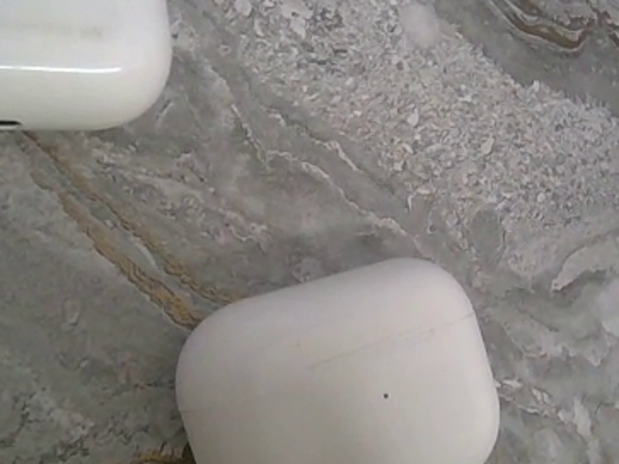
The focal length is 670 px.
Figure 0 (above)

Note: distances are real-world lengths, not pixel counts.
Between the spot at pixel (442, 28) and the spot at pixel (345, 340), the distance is 9.6 cm.
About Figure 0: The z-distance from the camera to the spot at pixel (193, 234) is 12.6 cm.
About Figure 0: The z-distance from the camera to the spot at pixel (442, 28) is 17.2 cm.
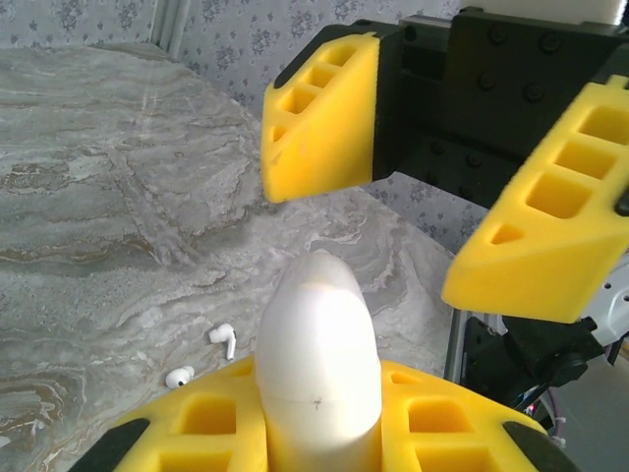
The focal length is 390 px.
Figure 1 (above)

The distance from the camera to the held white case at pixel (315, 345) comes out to 5.9 cm.
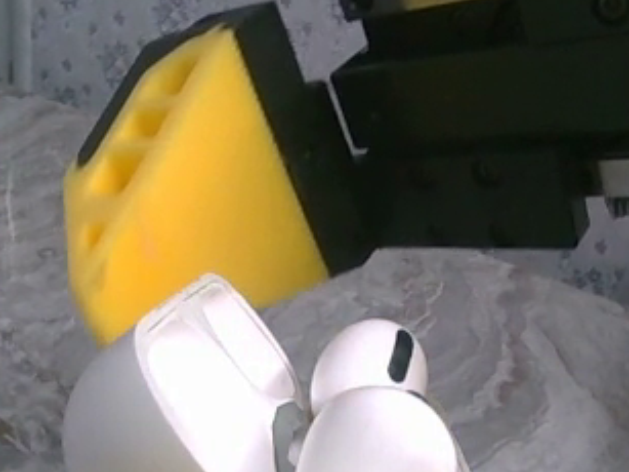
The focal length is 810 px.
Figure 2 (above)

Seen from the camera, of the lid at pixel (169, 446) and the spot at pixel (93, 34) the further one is the spot at pixel (93, 34).
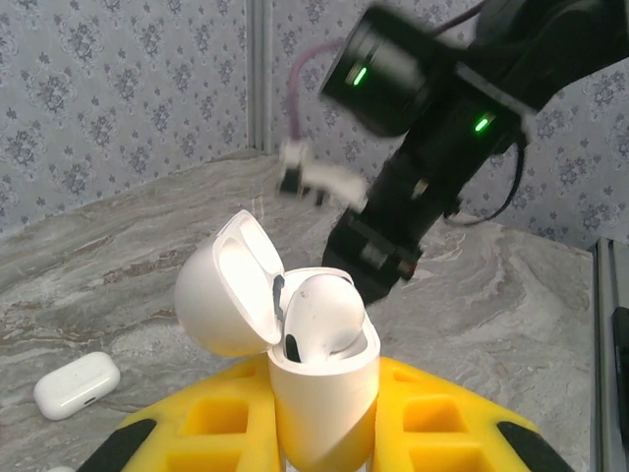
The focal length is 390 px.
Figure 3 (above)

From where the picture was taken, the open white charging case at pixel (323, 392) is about 6.4 cm away.
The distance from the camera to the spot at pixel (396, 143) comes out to 77.4 cm.
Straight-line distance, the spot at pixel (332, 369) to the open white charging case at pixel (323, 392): 0.4 cm.
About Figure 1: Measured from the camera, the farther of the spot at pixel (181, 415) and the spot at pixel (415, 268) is the spot at pixel (415, 268).
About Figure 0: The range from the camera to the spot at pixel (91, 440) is 10.8 cm.
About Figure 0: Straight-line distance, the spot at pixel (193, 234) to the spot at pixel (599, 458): 11.3 cm.
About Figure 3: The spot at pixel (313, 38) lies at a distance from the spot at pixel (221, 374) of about 82.2 cm.
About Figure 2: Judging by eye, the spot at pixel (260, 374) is 8.9 cm from the camera.
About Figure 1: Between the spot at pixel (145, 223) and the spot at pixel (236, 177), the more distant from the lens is the spot at pixel (236, 177).
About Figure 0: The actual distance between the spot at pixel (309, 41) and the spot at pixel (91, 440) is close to 9.4 cm.
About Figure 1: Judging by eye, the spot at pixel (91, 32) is 63.3 cm from the camera.
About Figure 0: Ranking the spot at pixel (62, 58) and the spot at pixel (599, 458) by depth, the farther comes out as the spot at pixel (599, 458).
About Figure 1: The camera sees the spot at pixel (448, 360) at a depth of 47.6 cm.
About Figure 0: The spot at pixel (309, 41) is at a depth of 15.1 cm.
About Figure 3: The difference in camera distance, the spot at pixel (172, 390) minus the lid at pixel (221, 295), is 27.6 cm.
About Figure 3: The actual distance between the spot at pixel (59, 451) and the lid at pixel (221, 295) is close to 32.4 cm.
